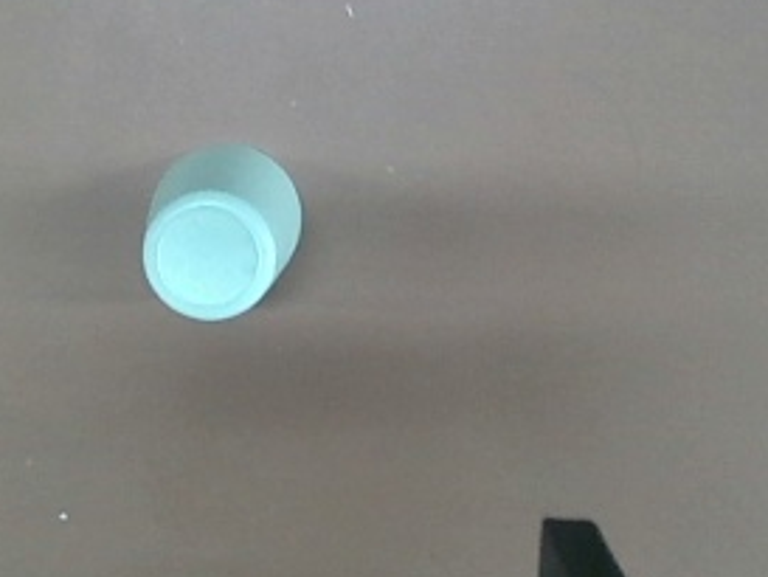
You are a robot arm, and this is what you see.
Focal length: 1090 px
How wide should I open the fingers to get around the light blue cup?
Answer: 6.4 centimeters
What is the depth value of the light blue cup?
Answer: 45.9 centimeters
